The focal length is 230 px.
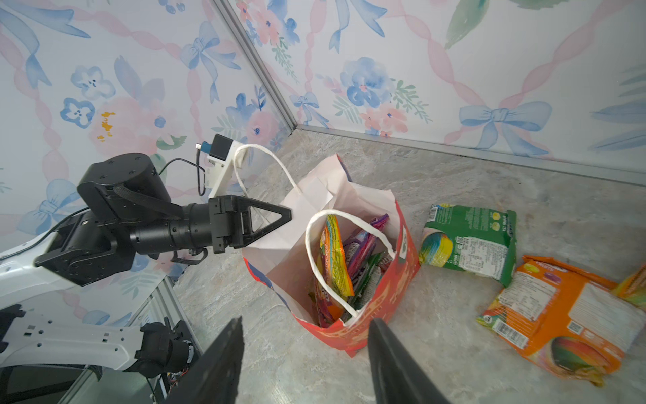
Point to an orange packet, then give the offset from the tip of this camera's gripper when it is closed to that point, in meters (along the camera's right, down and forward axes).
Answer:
(559, 315), offset (0.344, 0.092, 0.211)

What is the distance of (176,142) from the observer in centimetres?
70.1

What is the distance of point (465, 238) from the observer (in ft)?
1.322

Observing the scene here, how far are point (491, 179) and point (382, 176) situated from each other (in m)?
0.225

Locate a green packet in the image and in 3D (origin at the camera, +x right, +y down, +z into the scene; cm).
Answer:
[468,241], at (28.8, 6.4, 39.9)

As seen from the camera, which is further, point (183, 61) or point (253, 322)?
point (183, 61)

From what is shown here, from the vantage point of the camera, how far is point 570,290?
31.5 centimetres

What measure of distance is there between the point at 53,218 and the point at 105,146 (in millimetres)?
206

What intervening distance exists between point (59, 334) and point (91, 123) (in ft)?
1.451

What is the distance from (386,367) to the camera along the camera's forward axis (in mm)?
74

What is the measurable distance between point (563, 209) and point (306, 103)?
2.333 ft

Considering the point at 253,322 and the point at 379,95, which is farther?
the point at 379,95

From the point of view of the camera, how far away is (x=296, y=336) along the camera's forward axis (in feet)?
1.587

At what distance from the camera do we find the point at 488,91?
1.429ft

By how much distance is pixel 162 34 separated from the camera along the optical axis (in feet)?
2.003

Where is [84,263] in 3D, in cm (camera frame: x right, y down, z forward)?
(-25.8, 6.7, 26.4)

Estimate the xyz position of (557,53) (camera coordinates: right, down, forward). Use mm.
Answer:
(383, -211, 345)

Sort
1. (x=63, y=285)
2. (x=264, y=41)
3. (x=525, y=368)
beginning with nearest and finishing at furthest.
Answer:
(x=63, y=285), (x=525, y=368), (x=264, y=41)

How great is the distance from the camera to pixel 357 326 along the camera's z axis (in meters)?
0.245
